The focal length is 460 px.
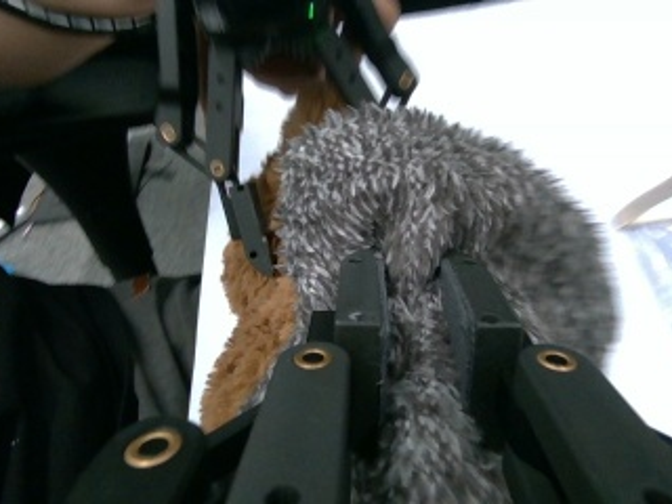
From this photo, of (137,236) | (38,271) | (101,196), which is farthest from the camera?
(38,271)

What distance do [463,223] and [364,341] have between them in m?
0.044

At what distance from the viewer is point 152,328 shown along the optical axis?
1.378 feet

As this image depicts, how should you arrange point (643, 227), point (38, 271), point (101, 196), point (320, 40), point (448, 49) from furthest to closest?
point (38, 271) > point (101, 196) > point (448, 49) > point (643, 227) > point (320, 40)

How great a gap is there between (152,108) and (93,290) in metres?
0.185

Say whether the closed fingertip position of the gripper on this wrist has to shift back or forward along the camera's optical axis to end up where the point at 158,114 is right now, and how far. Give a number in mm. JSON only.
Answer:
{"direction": "forward", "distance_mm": 66}

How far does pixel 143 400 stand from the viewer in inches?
14.28

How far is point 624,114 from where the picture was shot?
14.07 inches

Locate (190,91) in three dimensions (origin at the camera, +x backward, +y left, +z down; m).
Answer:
(-0.187, 0.058, -0.065)

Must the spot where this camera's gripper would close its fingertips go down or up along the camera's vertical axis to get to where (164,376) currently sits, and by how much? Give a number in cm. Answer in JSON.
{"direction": "down", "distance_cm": 9.7}

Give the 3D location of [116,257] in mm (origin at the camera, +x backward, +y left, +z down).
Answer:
(-556, 259, 6)

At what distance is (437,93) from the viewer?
404 millimetres

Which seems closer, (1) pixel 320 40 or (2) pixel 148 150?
(1) pixel 320 40

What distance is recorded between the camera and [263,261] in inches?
7.32

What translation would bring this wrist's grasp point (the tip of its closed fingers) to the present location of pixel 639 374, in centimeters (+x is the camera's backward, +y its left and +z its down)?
(-12.8, -15.1, 6.1)

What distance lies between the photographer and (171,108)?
0.177 metres

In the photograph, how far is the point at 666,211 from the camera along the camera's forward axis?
29.4cm

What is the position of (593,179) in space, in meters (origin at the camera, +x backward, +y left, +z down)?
(-0.323, -0.189, -0.053)

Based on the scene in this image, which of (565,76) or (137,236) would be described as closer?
(565,76)

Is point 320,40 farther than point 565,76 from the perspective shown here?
No

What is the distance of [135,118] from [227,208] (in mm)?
267

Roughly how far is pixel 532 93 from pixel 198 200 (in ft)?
3.583

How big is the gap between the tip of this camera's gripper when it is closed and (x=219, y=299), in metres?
0.220

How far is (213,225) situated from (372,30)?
0.212 metres

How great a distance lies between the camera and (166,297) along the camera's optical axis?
18.22 inches

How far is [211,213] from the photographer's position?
35.6 centimetres

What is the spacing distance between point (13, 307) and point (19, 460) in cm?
11.5
